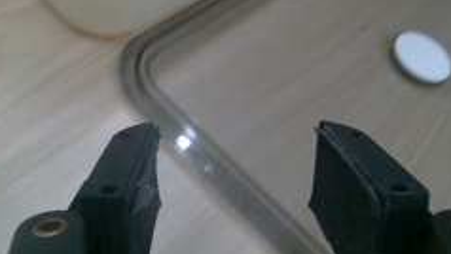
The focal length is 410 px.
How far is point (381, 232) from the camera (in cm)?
7.1
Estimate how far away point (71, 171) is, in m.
0.159
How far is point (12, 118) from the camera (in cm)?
16.4
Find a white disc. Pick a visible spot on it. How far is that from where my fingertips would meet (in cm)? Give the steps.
Where the fingertips would meet: pixel (234, 152), depth ≈ 11.2 cm
White disc: pixel (421, 55), depth ≈ 23.2 cm
Ahead = object depth - fingertip depth = 23.2 - 11.2 = 12.0 cm
Right of the fingertips ≈ 11.8 cm
Down from the fingertips ≈ -4.8 cm
Distance = √(ahead² + right² + down²) = √(12.0² + 11.8² + (-4.8)²) = 17.5 cm
